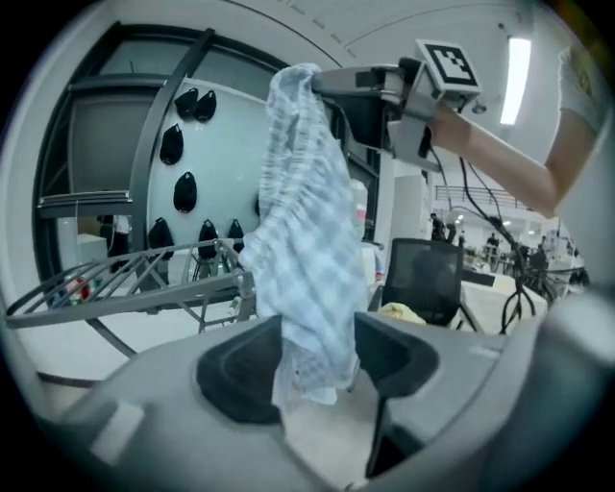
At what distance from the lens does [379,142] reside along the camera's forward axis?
0.549ft

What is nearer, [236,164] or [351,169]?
[236,164]

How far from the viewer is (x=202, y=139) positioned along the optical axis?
710mm

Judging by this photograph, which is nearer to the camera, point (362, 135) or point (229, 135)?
point (362, 135)

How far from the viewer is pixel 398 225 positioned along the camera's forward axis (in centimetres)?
197.3

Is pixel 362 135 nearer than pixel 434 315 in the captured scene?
Yes

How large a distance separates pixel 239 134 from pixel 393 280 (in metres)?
1.498

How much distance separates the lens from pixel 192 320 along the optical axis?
2.248ft

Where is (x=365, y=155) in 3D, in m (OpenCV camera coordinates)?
(0.838, -1.451, 2.112)

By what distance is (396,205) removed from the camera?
1.975m

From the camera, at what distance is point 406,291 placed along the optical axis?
814 millimetres

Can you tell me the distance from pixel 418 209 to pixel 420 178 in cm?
46.3

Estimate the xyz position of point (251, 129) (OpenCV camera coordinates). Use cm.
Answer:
(-49.3, -88.7, 90.6)

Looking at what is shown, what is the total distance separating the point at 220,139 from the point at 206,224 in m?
0.607

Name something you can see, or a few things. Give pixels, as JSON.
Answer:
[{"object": "cloth", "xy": [307, 222]}]

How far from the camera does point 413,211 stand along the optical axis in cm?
181.0

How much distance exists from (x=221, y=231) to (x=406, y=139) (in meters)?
1.110

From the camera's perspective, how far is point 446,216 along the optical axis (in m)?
5.483
